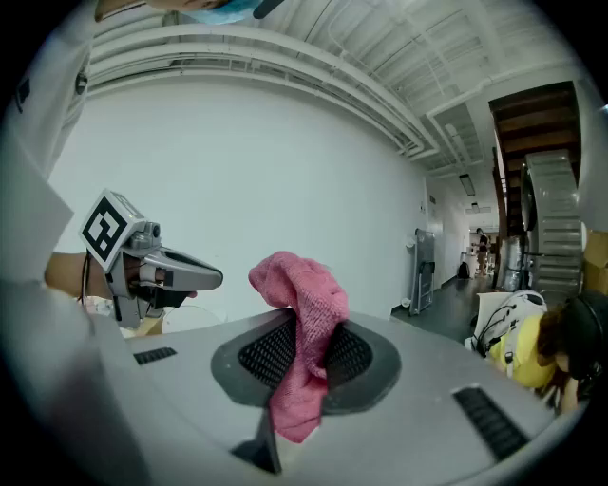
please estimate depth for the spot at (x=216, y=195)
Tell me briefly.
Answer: Somewhere near 33.3 inches.
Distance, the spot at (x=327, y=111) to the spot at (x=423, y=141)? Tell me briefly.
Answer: Around 54.3 inches.
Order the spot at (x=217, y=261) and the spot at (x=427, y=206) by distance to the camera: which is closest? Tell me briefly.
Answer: The spot at (x=217, y=261), it seems.
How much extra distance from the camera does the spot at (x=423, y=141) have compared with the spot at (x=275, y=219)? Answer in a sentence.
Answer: The spot at (x=423, y=141) is 15.4 inches farther back.
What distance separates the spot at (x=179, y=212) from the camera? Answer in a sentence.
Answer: Its depth is about 29.4 inches.
